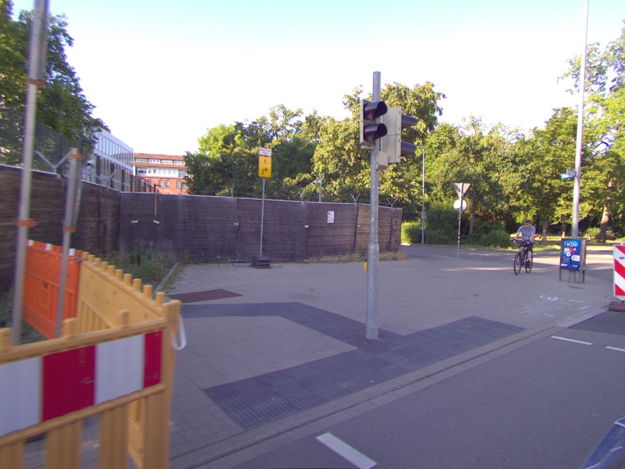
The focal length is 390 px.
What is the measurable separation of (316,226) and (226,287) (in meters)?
6.32

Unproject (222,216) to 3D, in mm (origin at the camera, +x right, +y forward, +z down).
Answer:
(-2931, 12711, -561)

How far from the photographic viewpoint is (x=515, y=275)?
11.7 m

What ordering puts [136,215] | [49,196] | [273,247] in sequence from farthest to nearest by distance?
[273,247] → [136,215] → [49,196]

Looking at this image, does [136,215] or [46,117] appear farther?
[136,215]

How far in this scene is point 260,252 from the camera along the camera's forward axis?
12.9 metres

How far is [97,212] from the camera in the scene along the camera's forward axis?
28.8 feet

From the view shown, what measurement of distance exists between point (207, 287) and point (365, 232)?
865 centimetres

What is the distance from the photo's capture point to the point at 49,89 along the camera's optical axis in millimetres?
2601

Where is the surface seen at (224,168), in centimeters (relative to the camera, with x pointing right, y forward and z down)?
(-965, 4222, -691)

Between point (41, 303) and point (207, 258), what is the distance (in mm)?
7068

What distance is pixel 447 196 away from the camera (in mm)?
35545

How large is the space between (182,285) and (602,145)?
4400 cm

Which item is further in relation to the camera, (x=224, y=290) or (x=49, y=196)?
(x=224, y=290)

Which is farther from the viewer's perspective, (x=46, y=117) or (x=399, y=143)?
(x=399, y=143)

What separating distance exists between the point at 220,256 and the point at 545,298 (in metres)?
9.18

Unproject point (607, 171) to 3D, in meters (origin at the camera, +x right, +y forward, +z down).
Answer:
(23.31, 30.40, -4.77)

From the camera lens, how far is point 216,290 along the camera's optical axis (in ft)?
26.3

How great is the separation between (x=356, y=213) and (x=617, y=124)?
127 feet

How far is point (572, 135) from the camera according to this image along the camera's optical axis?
103 ft

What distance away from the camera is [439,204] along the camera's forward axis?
34.7 metres

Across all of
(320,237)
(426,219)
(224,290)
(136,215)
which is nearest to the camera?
(224,290)

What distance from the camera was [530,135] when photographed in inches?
1607
